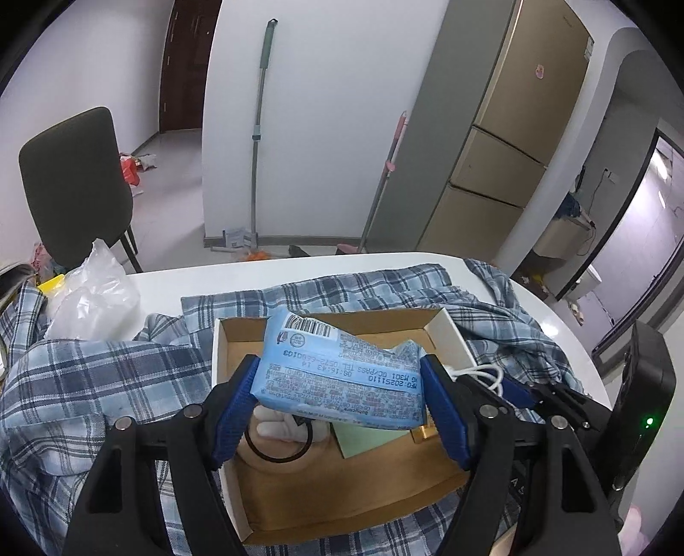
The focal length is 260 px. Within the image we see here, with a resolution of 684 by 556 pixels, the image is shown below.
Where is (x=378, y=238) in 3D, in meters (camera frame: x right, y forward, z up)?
(0.209, 1.451, 0.281)

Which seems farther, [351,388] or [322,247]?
[322,247]

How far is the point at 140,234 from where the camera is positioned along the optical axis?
129.1cm

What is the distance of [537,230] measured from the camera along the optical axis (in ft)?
4.180

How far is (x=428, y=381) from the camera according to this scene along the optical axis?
0.333 ft

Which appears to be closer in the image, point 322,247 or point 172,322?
point 172,322

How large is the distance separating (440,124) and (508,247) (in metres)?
0.893

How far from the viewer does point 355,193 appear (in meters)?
1.332

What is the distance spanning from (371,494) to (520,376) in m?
0.263

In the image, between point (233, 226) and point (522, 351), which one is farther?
point (233, 226)

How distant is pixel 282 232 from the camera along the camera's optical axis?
1400mm

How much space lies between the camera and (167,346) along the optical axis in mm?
183

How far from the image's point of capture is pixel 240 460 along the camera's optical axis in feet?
0.537

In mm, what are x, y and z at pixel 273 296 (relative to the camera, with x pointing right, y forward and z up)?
(-77, 290, -9)

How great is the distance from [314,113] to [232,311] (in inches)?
41.76

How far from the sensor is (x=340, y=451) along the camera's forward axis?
191mm

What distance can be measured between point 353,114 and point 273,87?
380 mm
